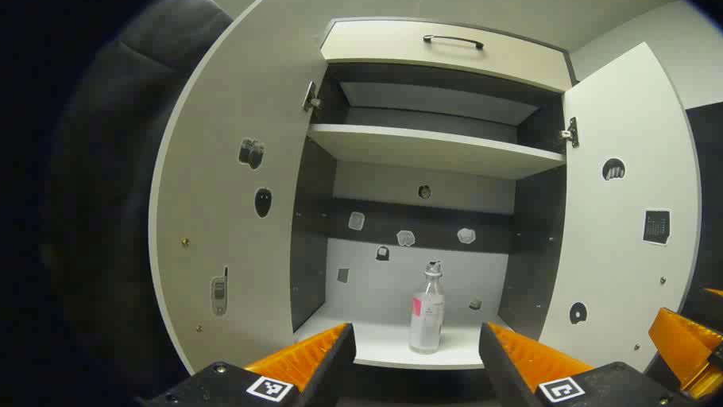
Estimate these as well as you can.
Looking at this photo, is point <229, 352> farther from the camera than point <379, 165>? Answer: No
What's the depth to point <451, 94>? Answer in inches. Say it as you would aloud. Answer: Twenty inches
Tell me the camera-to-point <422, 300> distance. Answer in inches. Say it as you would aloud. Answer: Sixteen inches
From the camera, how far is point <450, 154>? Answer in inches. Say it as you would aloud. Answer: Nineteen inches
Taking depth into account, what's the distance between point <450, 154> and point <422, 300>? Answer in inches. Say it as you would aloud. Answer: Thirteen inches
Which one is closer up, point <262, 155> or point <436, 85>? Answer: Point <262, 155>
